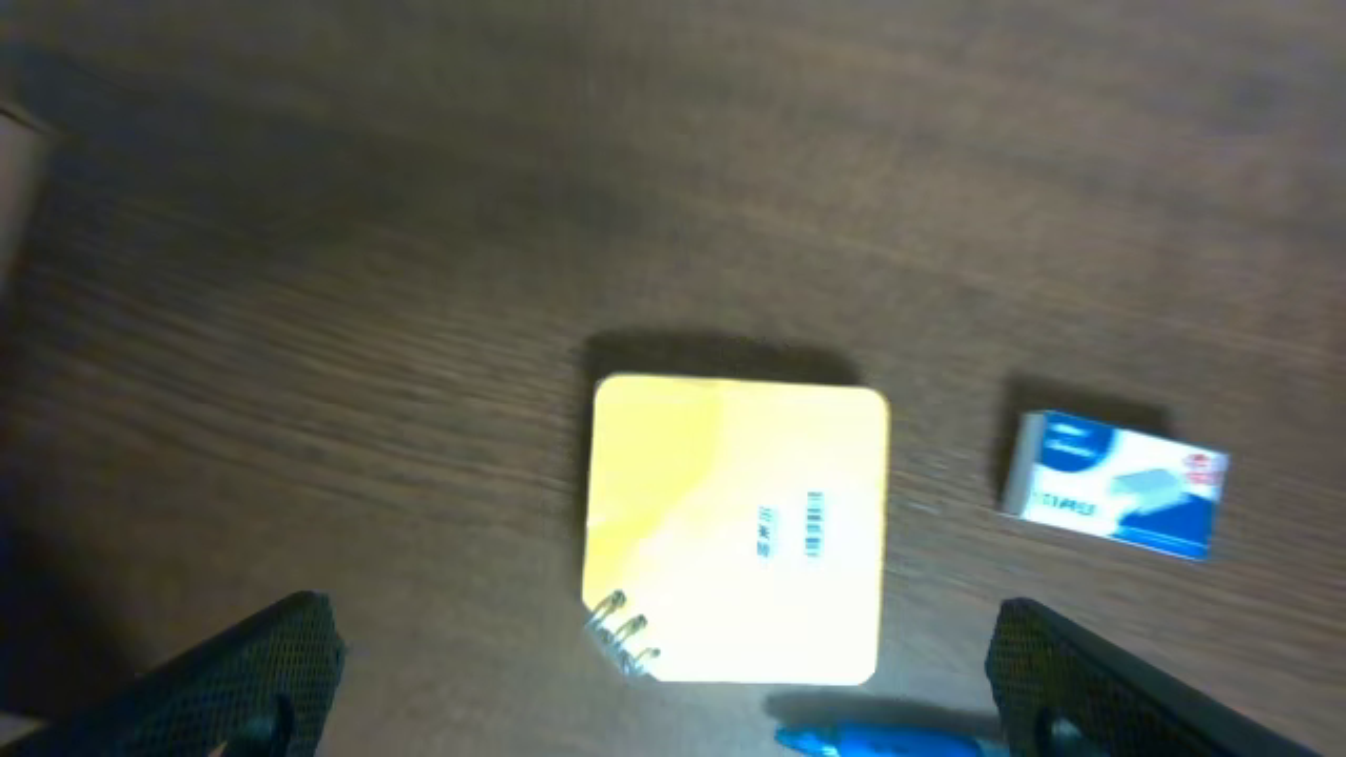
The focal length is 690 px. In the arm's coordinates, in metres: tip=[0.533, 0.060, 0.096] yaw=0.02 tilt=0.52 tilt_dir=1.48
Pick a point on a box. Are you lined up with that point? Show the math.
Box: at (1109, 482)
Where the gripper would land: (647, 536)
Offset right in the image ~ 0.127 m
Offset up in the image ~ 0.014 m
Image right, in the arm's axes = (cos(yaw), sin(yaw)) = (cos(0.02), sin(0.02)) = (1.000, 0.020)
Image up, in the arm's axes = (-sin(yaw), cos(yaw)) = (-0.020, 1.000)
Move = offset right * image right + offset up * image up = 0.127 * (1.000, 0.020) + 0.014 * (-0.020, 1.000) = (0.127, 0.017) m
New position = tip + move = (0.533, 0.060) + (0.127, 0.017) = (0.660, 0.077) m
Distance to move = sqrt(0.127**2 + 0.017**2) = 0.128 m
Lined up (within 0.02 m)? 0.128 >= 0.02, so no
